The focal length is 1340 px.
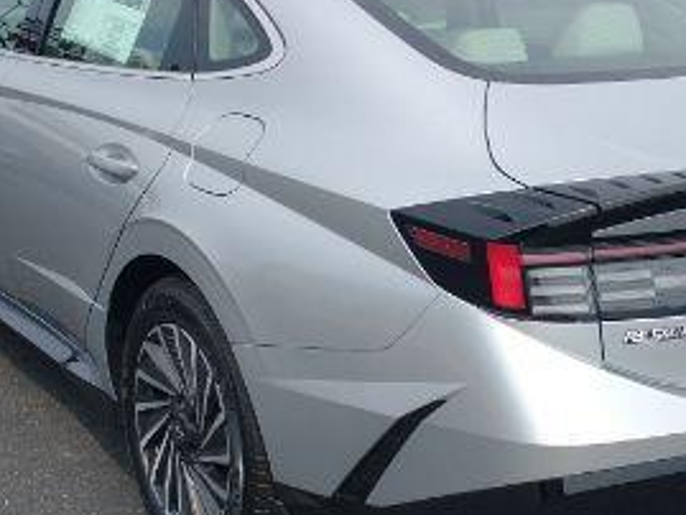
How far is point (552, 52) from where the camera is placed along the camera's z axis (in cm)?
314

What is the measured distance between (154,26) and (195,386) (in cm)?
102

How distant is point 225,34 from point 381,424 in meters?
1.20

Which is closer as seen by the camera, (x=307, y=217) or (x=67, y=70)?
(x=307, y=217)

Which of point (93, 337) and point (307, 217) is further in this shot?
point (93, 337)

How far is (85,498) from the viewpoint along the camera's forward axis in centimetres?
381

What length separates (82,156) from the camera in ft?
12.0

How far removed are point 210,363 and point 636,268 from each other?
1.11 metres

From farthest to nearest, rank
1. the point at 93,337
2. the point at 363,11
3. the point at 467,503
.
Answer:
the point at 93,337 > the point at 363,11 > the point at 467,503

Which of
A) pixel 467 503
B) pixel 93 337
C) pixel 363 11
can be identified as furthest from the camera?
pixel 93 337

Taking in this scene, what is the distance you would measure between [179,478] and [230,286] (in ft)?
2.10

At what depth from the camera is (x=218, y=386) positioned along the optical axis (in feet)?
10.2

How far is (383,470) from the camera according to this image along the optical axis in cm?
263

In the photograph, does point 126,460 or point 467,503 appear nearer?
point 467,503

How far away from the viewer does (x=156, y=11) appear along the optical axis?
3.64 meters

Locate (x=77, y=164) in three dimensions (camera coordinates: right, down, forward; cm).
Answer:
(-72, -25, 368)

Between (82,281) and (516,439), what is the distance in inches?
66.0

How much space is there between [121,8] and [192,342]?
3.71 feet

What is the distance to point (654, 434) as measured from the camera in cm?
242

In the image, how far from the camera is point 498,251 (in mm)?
2404

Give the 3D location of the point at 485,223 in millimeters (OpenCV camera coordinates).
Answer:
(259, -62, 2420)

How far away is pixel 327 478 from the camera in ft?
9.06

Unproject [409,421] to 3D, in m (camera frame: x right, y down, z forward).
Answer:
(0.13, 0.31, 2.55)
